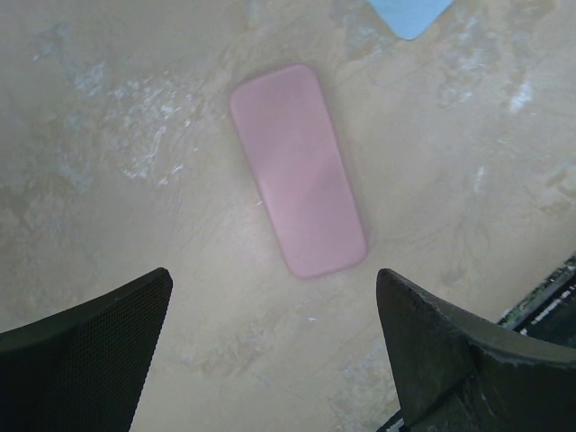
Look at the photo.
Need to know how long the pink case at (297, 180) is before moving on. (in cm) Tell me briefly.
From one end to the other, the pink case at (297, 180) is roughly 16.0 cm.
